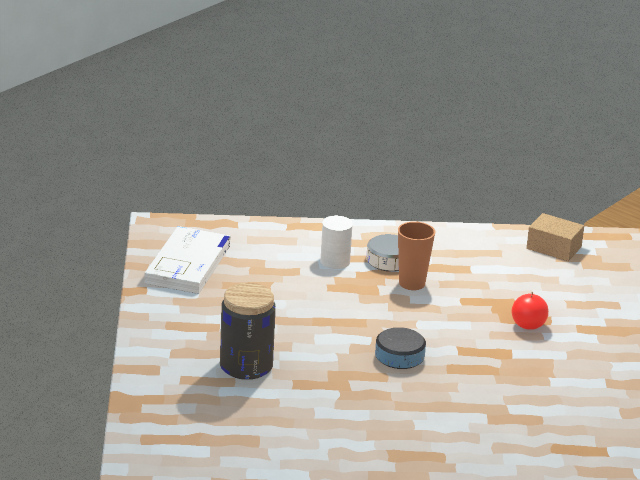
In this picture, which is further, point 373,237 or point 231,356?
point 373,237

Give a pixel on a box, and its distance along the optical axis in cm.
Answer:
(187, 260), 370.4 cm

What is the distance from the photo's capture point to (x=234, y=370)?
3410 millimetres

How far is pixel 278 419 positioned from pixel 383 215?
2.606 meters

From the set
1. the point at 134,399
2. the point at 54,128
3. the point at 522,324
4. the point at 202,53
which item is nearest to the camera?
the point at 134,399

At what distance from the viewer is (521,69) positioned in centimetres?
681.0

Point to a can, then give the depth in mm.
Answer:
[400, 348], 3463 mm

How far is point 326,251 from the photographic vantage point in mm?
3740

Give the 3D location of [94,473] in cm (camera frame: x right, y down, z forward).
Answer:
(-52.2, 54.0, 475.3)

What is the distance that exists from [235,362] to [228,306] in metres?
0.101

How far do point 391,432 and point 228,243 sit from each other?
0.634 metres

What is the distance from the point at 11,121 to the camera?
629.4 centimetres

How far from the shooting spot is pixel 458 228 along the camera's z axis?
3.906 meters

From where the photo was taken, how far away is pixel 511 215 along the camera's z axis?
19.461ft

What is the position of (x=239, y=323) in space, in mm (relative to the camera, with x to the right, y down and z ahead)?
(-132, 137, 3362)

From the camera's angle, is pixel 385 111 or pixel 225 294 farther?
pixel 385 111

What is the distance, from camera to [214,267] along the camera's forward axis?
3.721 m

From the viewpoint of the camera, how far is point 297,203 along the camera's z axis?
5.930m

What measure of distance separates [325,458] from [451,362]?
1.193 feet
